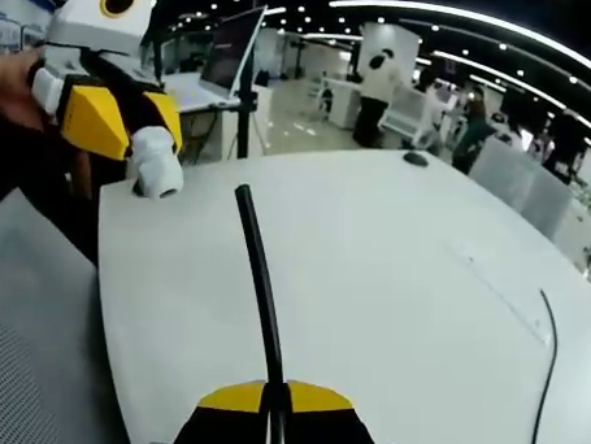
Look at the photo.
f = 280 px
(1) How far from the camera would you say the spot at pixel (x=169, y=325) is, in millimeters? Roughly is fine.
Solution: Looks like 262 mm.
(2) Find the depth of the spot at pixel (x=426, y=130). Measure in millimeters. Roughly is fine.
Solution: The depth is 2550 mm.
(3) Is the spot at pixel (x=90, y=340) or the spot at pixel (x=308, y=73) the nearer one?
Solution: That's the spot at pixel (x=90, y=340).
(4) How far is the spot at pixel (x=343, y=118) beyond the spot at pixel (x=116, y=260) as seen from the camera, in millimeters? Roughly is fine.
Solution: 3487 mm.
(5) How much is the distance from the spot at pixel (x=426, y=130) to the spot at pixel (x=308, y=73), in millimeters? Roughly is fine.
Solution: approx 3347 mm
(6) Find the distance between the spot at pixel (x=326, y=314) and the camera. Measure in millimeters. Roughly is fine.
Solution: About 314 mm.
